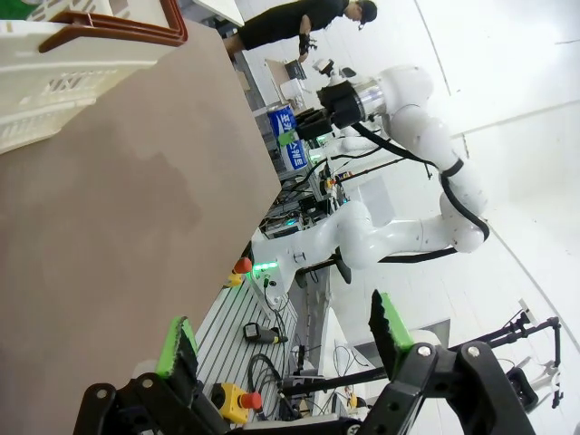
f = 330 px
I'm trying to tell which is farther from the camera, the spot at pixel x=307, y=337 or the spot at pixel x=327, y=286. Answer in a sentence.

Comparing the spot at pixel x=327, y=286 and the spot at pixel x=307, y=337, the more distant object is the spot at pixel x=327, y=286.

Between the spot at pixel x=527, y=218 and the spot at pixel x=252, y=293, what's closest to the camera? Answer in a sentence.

Comparing how far the spot at pixel x=527, y=218 and the spot at pixel x=252, y=293 are from the camera, the nearer is the spot at pixel x=252, y=293.

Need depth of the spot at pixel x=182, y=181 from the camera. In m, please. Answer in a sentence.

The estimated depth of the spot at pixel x=182, y=181 from the camera is 0.56 metres.

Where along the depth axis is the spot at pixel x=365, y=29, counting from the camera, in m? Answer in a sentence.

The z-distance from the camera to the spot at pixel x=365, y=29 is 3.66 metres.

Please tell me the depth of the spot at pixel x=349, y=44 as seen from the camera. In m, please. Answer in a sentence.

As far as I can tell, the spot at pixel x=349, y=44 is 3.79 metres from the camera.

